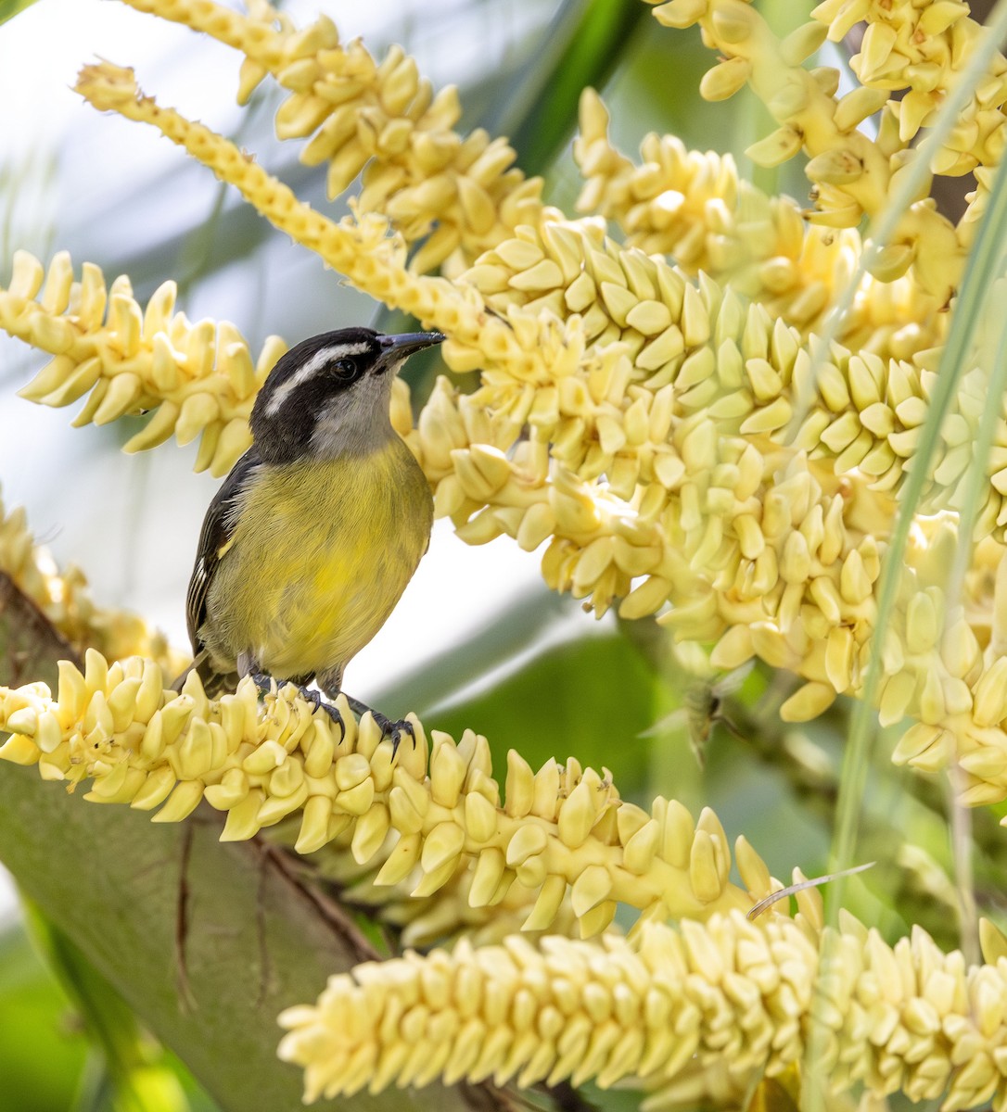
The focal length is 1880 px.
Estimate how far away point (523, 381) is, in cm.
20.8
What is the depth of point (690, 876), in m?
0.207
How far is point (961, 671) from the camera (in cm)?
20.4
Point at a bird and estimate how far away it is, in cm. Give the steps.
Pixel: (311, 524)
Endpoints: (267, 688), (363, 330)
Size in pixels = sqrt((363 - 267)^2 + (688 - 330)^2) = 371 px
Physical size ≈ 7.5 cm
Depth = focal length * physical size / size in pixels = 1880 * 7.5 / 371 = 38.0 cm
